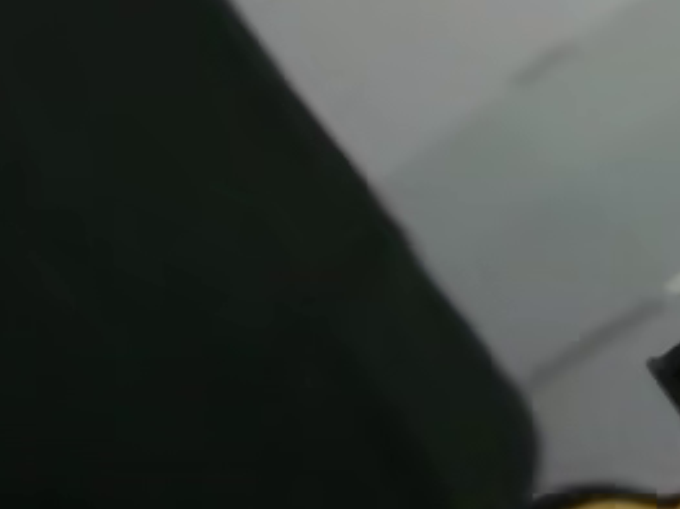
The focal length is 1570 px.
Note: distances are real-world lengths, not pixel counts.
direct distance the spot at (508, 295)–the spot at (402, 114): 14.9 centimeters
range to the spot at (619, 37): 93.9 centimeters
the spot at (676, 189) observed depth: 99.1 centimeters
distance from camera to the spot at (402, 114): 96.2 centimeters
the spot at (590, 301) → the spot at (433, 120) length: 17.0 centimeters
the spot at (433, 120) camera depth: 96.4 centimeters
